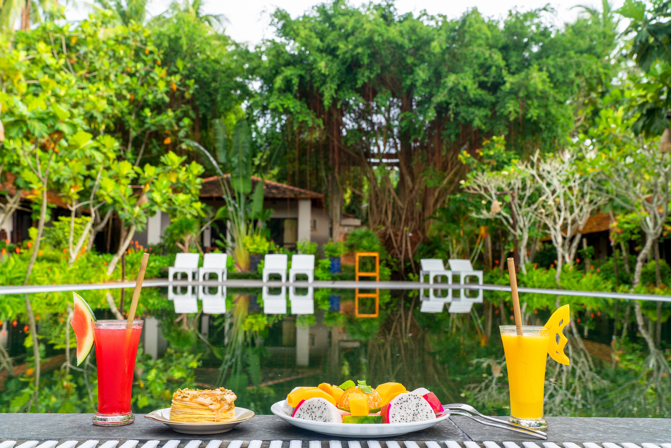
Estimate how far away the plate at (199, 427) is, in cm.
105.4
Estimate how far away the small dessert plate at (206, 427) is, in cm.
105.4
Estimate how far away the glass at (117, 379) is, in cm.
110.5
